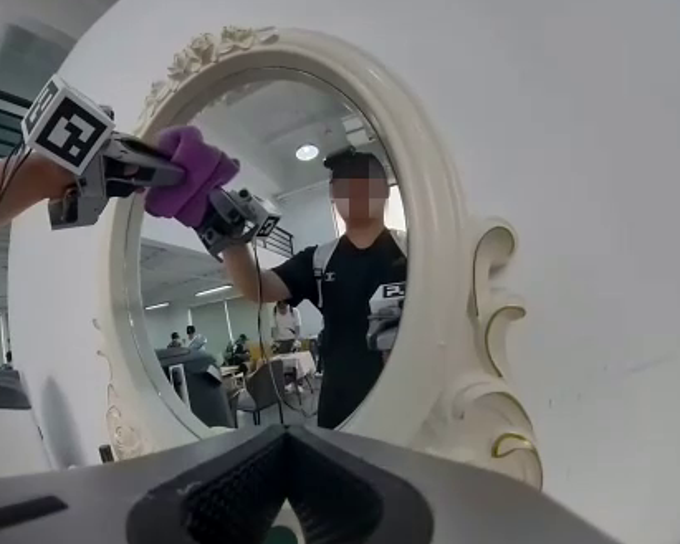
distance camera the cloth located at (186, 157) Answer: 28.0 centimetres
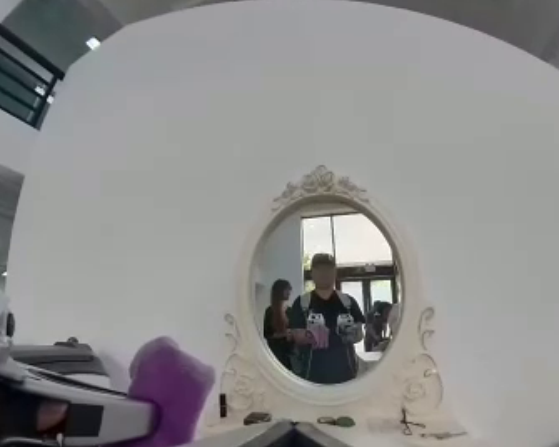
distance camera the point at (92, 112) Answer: 125.1 centimetres
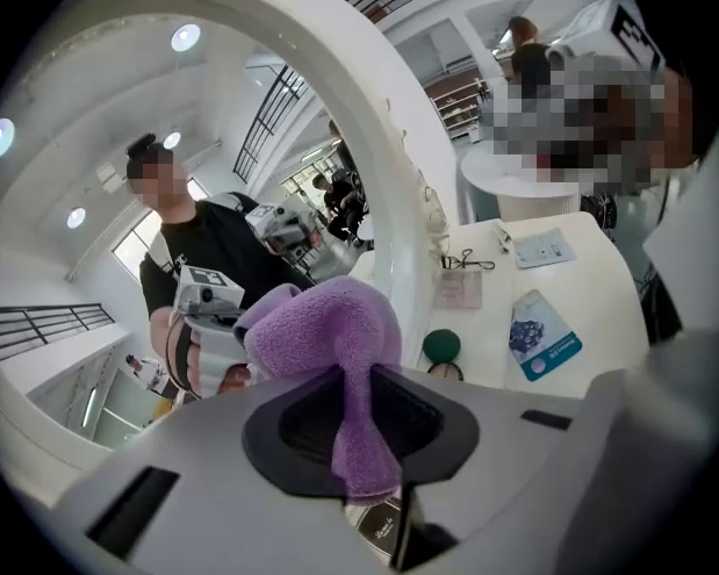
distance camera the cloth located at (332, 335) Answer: 10.6 centimetres
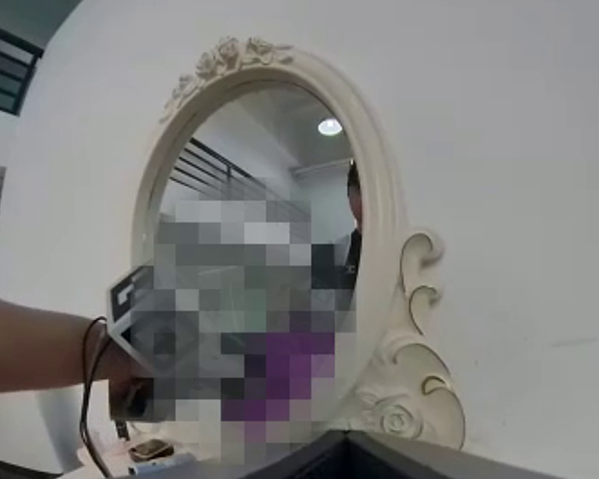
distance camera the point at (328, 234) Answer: 39.3 centimetres
